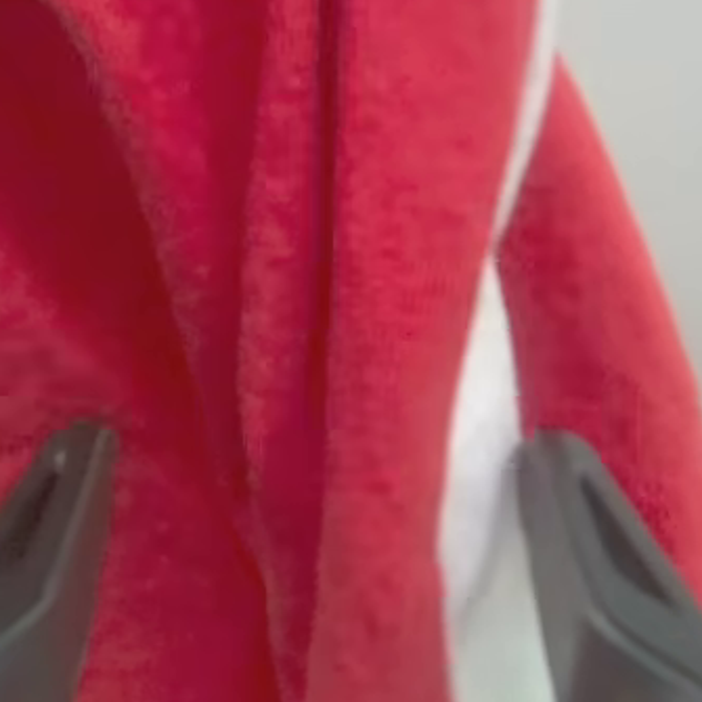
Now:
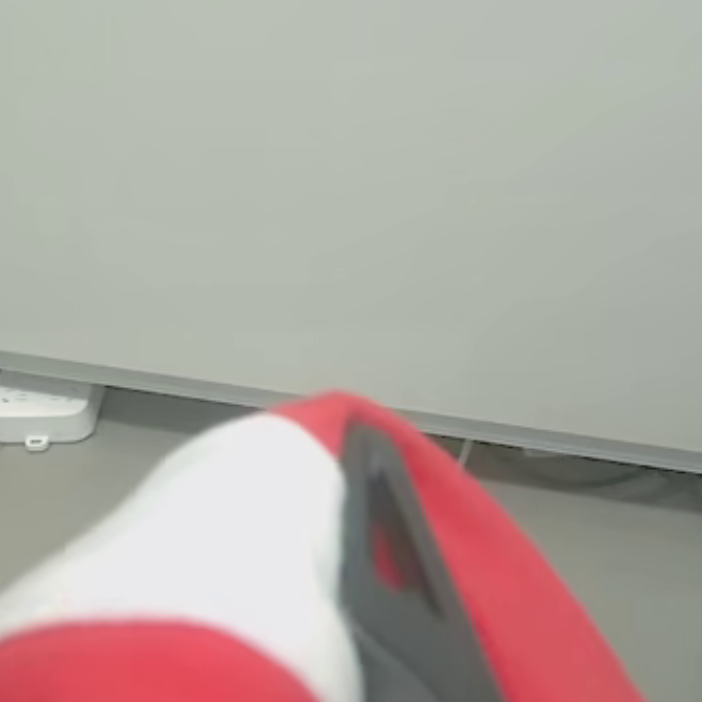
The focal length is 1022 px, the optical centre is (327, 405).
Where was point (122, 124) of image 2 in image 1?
hidden
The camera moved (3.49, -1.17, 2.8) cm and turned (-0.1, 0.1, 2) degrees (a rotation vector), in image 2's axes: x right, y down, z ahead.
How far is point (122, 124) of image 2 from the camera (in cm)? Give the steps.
Match in image 1: hidden, so can't triangulate
Depth ≈ 70.5 cm
